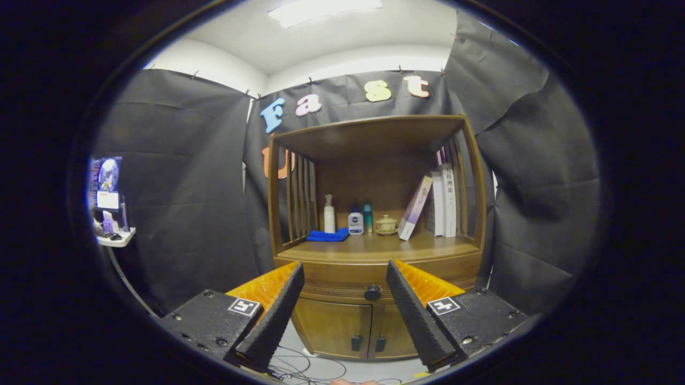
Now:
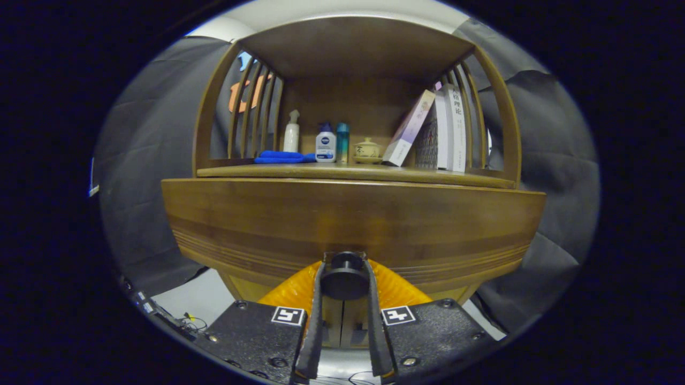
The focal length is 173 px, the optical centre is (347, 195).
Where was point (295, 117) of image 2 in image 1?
[330, 199]
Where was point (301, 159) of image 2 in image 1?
[341, 239]
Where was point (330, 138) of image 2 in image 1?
[358, 217]
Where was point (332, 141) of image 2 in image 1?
[359, 219]
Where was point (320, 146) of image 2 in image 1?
[351, 224]
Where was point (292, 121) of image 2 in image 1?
[328, 202]
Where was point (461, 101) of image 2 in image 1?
[453, 178]
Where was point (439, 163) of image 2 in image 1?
[436, 233]
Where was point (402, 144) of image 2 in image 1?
[409, 225]
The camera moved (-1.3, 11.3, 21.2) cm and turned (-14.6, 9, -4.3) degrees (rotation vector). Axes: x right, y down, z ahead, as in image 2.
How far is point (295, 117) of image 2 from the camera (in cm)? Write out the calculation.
Match in image 1: (330, 199)
Lens distortion: too large to triangulate
Depth ≈ 49.2 cm
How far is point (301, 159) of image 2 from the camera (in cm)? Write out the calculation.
Match in image 1: (341, 239)
Lens distortion: too large to triangulate
Depth ≈ 40.0 cm
